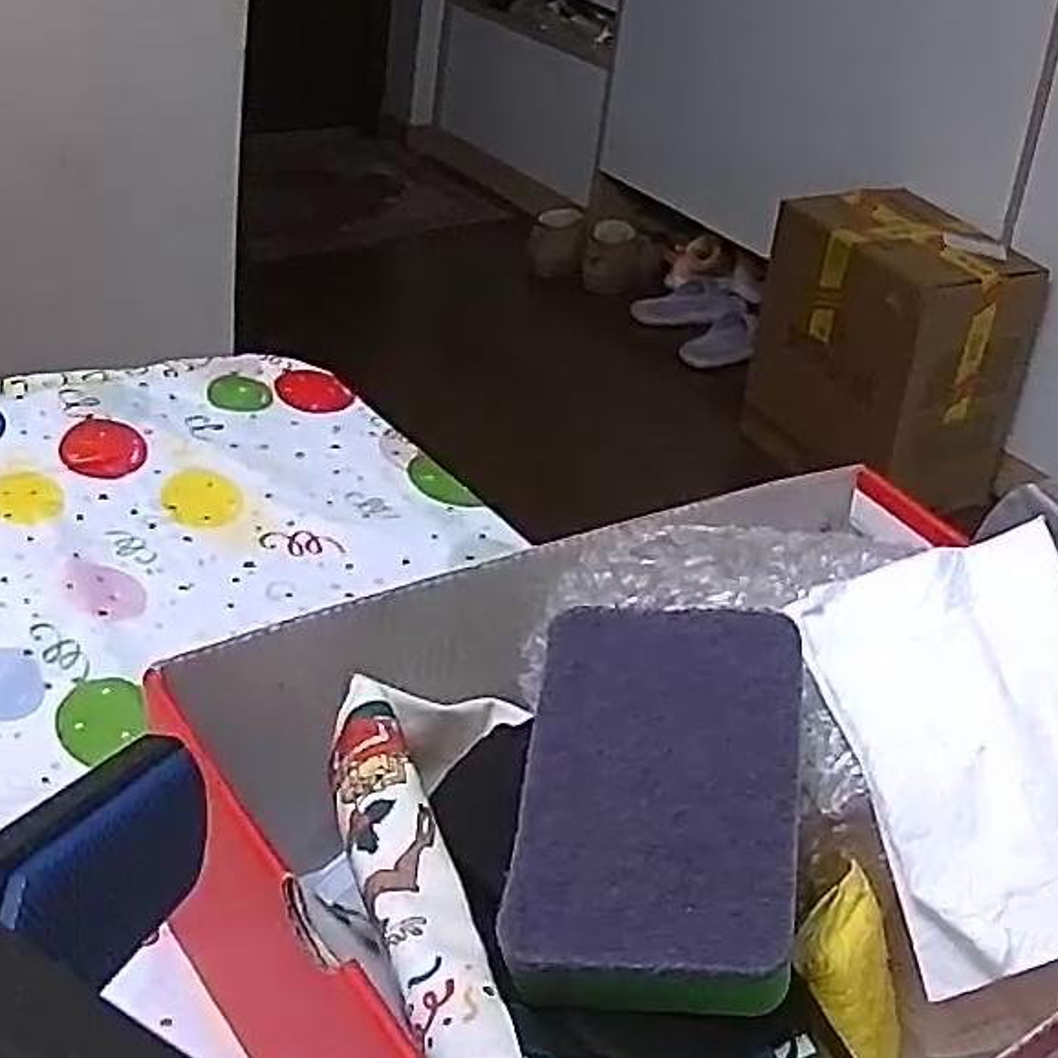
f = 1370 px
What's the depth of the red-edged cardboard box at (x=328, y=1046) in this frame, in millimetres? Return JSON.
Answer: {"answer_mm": 286}
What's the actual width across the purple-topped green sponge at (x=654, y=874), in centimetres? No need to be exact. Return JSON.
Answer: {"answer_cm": 7}
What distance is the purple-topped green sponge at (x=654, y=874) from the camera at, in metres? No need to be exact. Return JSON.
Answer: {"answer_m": 0.30}
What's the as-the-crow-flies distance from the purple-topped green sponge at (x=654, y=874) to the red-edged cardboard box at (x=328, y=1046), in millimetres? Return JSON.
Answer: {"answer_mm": 87}
